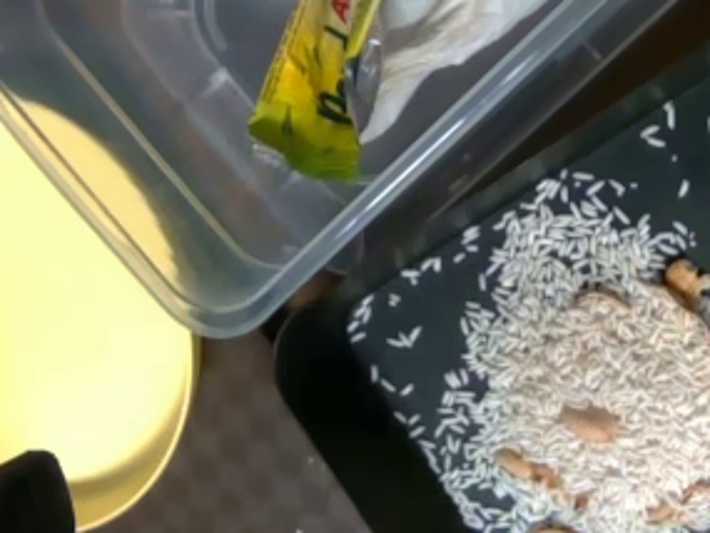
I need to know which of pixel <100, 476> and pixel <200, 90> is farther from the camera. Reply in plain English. Pixel <100, 476>, it's more distant.
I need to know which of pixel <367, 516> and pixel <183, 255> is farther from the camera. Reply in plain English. Pixel <367, 516>, it's more distant.
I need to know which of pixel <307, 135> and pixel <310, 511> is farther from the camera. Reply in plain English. Pixel <310, 511>, it's more distant.
